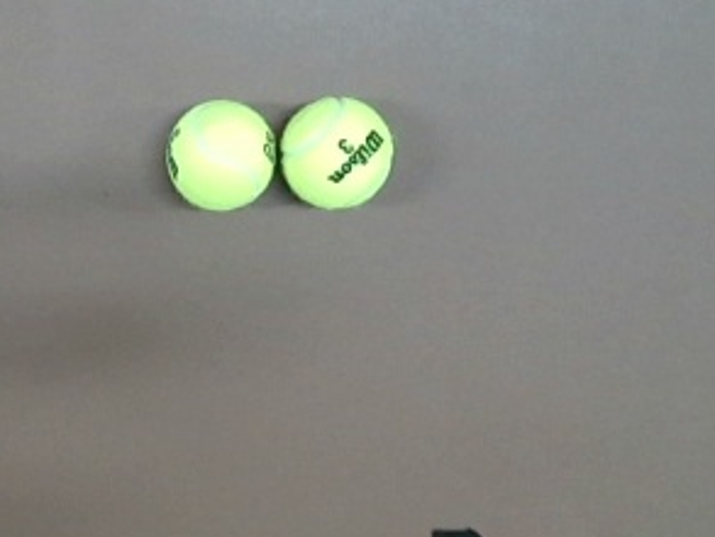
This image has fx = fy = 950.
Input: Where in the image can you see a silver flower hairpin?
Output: The camera can't see the silver flower hairpin from here.
